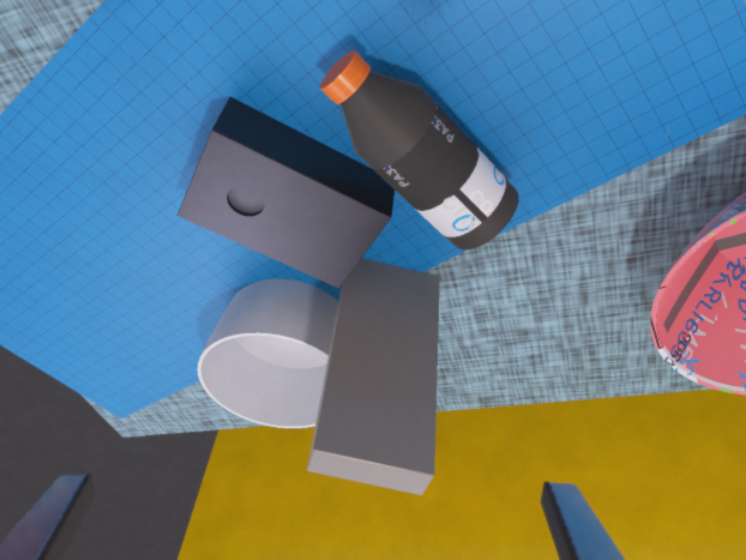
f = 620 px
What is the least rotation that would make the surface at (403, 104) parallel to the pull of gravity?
31 degrees

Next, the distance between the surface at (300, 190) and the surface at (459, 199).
10.6 centimetres

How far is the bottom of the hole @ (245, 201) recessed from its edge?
0.4 centimetres

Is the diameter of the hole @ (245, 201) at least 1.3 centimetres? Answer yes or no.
yes

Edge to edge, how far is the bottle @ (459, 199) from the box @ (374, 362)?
6.6 centimetres

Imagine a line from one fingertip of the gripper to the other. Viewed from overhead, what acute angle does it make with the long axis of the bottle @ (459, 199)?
45 degrees

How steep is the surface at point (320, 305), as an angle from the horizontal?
81 degrees

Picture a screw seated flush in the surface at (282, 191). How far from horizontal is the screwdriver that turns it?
90 degrees

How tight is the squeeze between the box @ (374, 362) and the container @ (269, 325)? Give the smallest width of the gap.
1.7 centimetres

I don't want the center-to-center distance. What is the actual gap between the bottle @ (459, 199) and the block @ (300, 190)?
1.3 centimetres

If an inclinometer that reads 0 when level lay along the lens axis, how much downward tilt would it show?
46 degrees

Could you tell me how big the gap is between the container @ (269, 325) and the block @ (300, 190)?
4.6 centimetres

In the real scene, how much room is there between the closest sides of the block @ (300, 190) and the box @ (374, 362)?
0.5 centimetres

